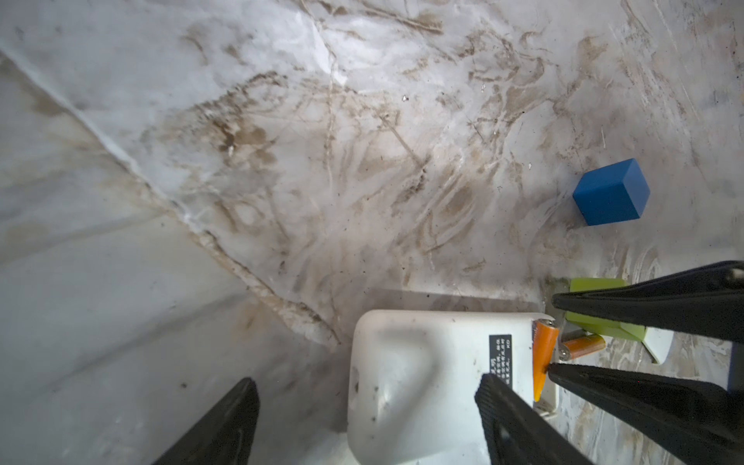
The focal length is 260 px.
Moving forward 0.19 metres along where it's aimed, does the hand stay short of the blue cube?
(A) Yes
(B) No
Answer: (B)
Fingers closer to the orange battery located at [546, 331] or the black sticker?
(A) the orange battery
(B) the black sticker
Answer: (B)
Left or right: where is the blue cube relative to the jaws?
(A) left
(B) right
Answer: (B)
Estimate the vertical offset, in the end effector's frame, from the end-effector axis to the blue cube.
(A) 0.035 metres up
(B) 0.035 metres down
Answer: (A)
